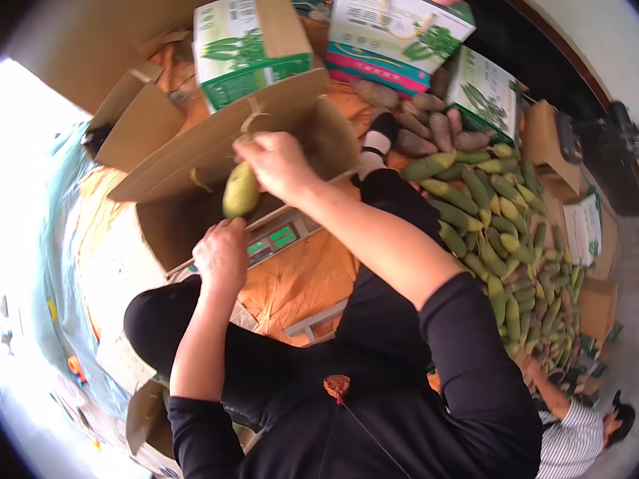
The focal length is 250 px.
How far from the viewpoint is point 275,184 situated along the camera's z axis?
26.2 cm

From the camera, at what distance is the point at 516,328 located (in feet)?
2.302

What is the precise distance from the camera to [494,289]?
677 millimetres

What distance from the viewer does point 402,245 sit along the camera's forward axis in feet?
0.788

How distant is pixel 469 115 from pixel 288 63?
0.612 meters

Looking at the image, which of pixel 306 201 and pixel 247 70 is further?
pixel 247 70

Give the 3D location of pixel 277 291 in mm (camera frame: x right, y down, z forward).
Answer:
(-127, 156, 716)

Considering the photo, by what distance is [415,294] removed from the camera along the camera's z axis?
24.9cm

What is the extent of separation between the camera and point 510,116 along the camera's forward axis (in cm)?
62.2

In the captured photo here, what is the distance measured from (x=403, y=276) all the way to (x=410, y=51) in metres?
0.690

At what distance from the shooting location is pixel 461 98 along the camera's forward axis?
0.619 meters

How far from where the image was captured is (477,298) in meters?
0.213

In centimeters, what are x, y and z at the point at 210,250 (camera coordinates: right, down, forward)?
(-15.0, 1.5, 31.4)

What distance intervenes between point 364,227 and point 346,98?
638mm

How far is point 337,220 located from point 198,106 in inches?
33.16

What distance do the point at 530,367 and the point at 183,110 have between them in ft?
5.901

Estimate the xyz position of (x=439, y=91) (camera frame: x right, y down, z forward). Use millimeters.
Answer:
(447, -570, 728)

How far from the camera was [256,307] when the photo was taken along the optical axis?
2.388 ft

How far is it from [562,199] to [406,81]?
1.080 metres
